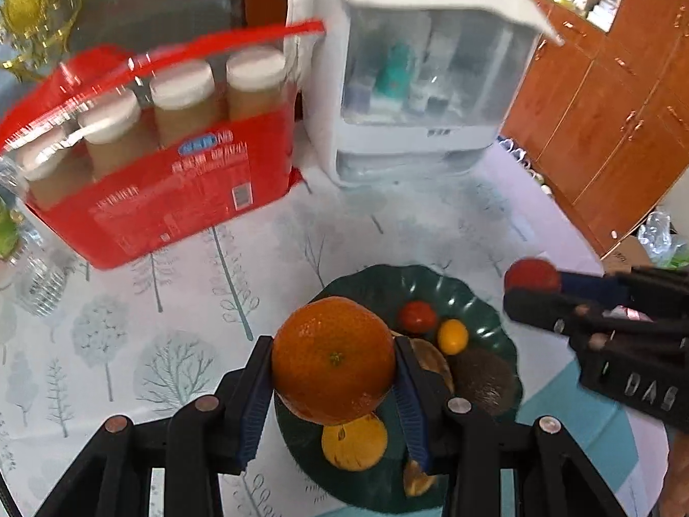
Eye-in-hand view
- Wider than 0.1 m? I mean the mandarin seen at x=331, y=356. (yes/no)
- No.
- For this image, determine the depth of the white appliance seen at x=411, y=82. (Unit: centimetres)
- 29.1 cm.
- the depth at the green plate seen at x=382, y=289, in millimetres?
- 312 mm.
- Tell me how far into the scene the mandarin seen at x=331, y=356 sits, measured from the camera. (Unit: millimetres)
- 95 mm.
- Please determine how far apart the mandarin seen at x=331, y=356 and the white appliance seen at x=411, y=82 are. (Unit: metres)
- 0.313 m.
